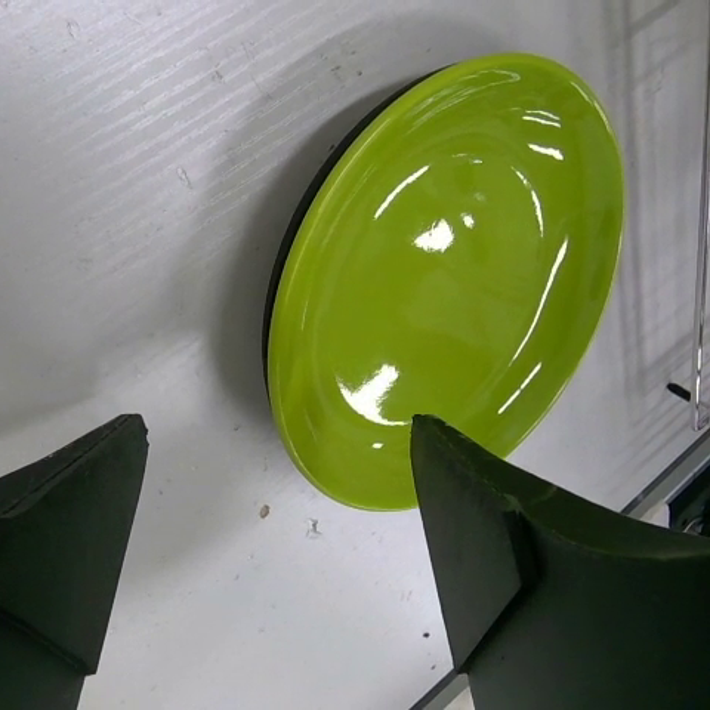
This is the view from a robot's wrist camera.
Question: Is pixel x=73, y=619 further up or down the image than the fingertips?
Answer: down

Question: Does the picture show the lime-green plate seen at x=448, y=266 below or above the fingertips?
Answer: above

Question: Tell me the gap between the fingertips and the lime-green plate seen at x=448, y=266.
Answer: approximately 8.6 cm

